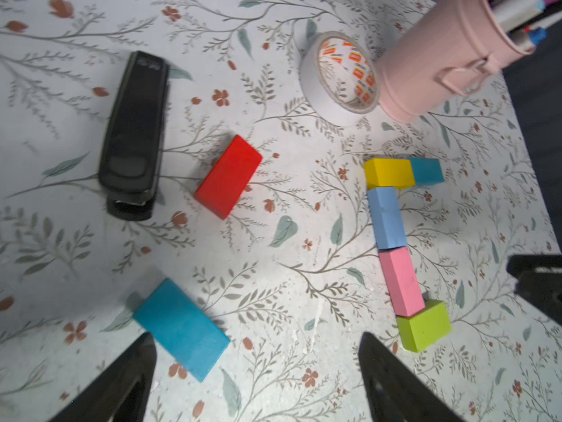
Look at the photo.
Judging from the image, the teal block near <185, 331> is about 6 cm long.
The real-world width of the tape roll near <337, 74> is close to 9 cm.
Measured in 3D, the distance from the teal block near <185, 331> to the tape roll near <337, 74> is 30 cm.
